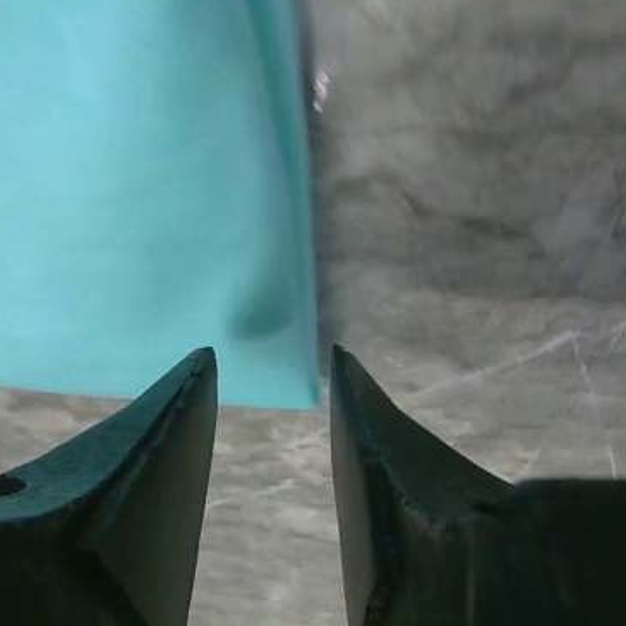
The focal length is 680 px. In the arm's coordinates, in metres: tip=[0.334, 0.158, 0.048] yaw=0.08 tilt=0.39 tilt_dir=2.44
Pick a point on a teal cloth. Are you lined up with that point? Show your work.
Teal cloth: pixel (19, 151)
Spot straight below the gripper: (301, 303)
Error right in the picture ≈ -0.072 m
Error up in the picture ≈ 0.033 m
Picture right, in the arm's axes = (cos(yaw), sin(yaw)) = (cos(0.08), sin(0.08)) = (0.997, 0.080)
Picture up, in the arm's axes = (-sin(yaw), cos(yaw)) = (-0.080, 0.997)
Move = error right × picture right + error up × picture up = -0.072 × (0.997, 0.080) + 0.033 × (-0.080, 0.997) = (-0.074, 0.027) m
Goal = tip + move = (0.334, 0.158) + (-0.074, 0.027) = (0.260, 0.185) m
Length of the move = √((-0.074)² + 0.027²) = 0.079 m
Lined up (within 0.02 m)? 0.079 ≥ 0.02, so no
